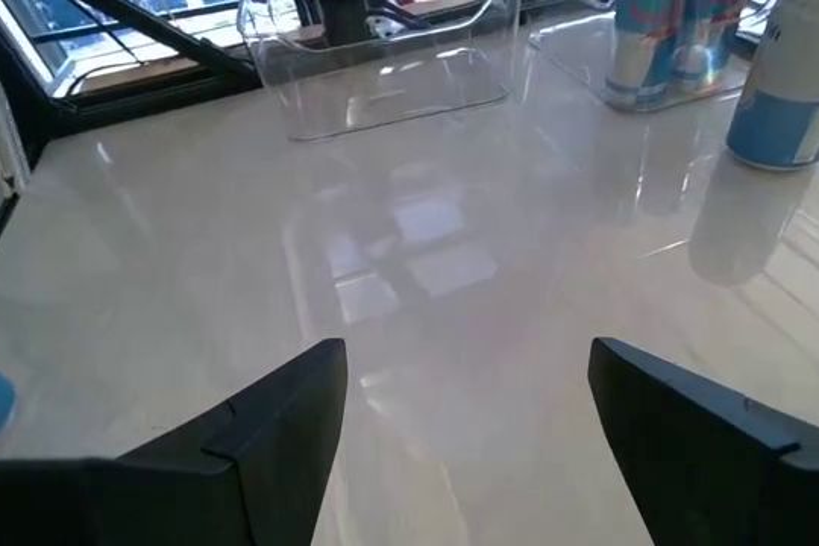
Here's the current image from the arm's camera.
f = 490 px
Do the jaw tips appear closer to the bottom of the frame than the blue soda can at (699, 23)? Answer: yes
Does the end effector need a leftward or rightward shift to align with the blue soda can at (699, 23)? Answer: right
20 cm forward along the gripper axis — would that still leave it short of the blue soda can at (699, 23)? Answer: yes
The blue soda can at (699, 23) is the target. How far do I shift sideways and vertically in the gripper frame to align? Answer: right by 21.6 cm, then up by 10.8 cm
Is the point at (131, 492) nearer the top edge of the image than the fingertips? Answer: no
